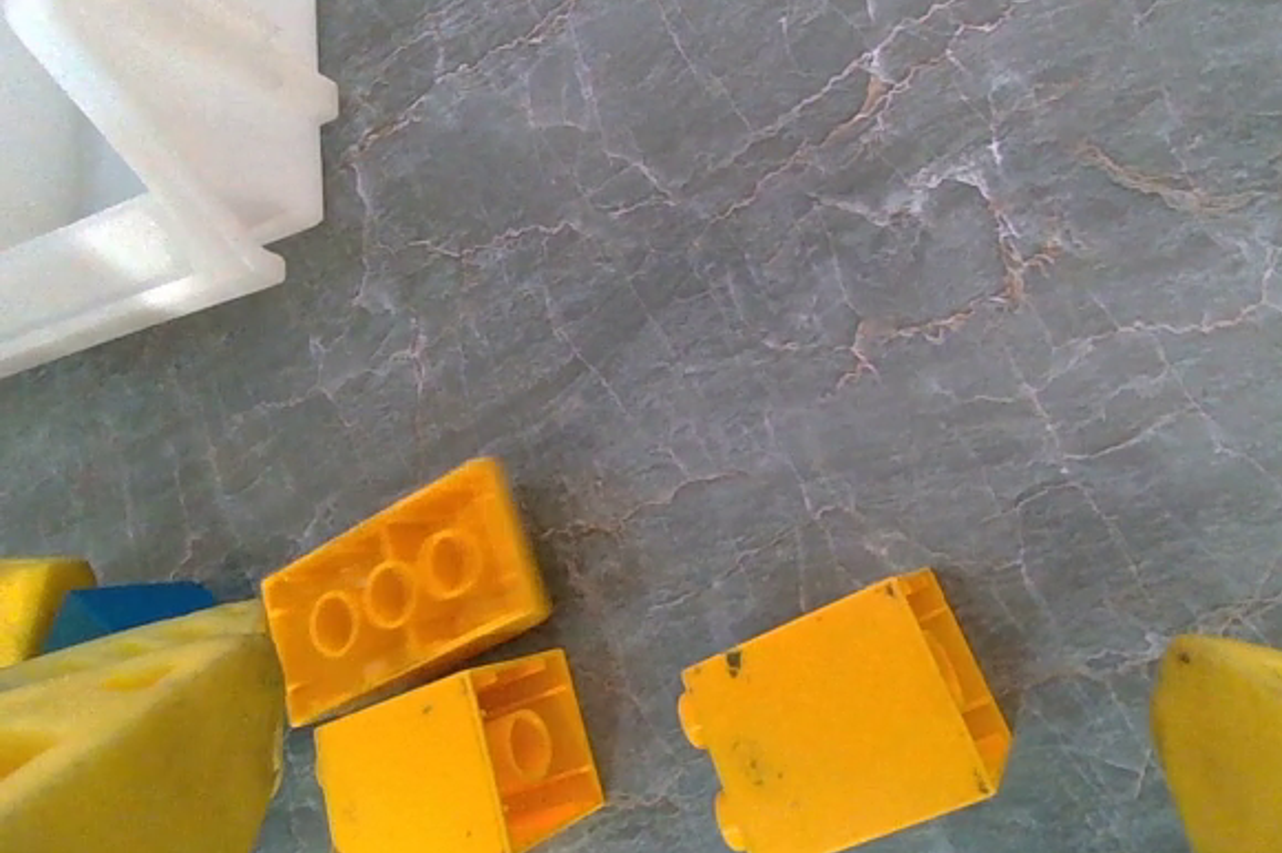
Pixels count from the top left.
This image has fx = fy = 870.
> How much distance separates the camera from the yellow brick near column 852, row 725? Report lengths in millimetres. Leave out the unit.
125
> What is the length of the yellow brick near column 852, row 725 at its widest or tallest, whichever is longer? Report lengths in millimetres. Leave out the unit.
47
